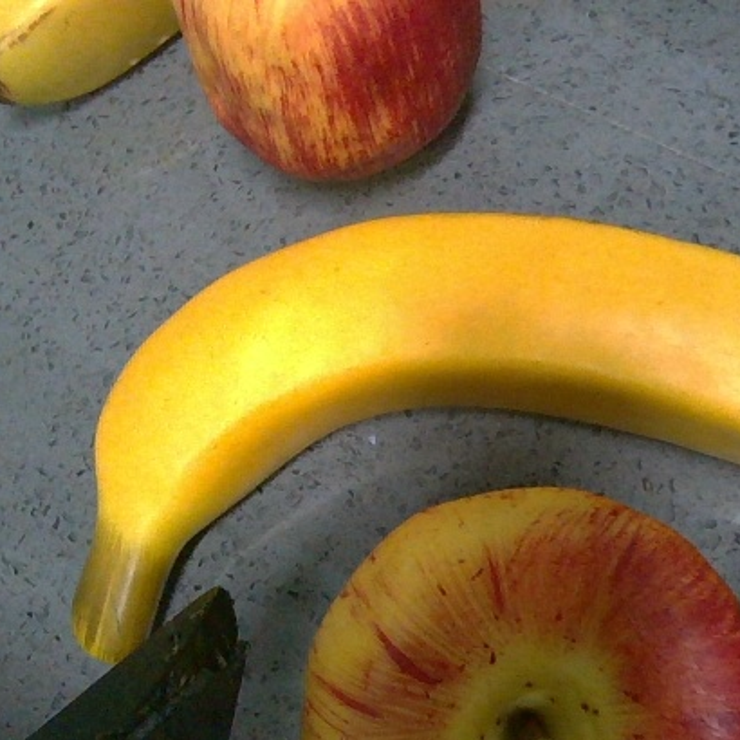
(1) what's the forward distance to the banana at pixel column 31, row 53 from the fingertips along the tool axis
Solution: 5.8 inches
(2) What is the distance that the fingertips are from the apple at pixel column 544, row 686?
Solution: 0.7 inches
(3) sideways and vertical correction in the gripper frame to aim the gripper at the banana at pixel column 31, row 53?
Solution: 5.0 inches left / 2.5 inches up
